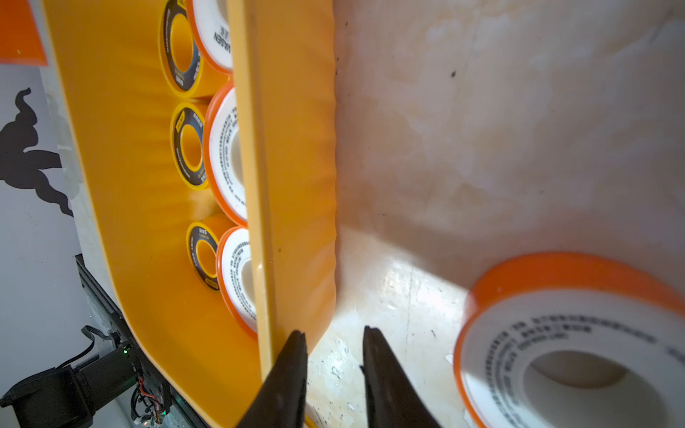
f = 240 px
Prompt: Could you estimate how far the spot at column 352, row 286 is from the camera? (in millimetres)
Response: Roughly 140 millimetres from the viewpoint.

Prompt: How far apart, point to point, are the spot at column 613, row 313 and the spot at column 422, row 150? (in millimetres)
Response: Around 73 millimetres, point to point.

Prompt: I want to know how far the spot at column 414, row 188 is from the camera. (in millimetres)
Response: The depth is 109 millimetres.

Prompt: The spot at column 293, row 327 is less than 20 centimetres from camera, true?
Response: Yes.

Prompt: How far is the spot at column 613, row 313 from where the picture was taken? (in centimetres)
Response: 6.4 centimetres or so.

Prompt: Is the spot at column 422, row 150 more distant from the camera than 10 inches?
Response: No.

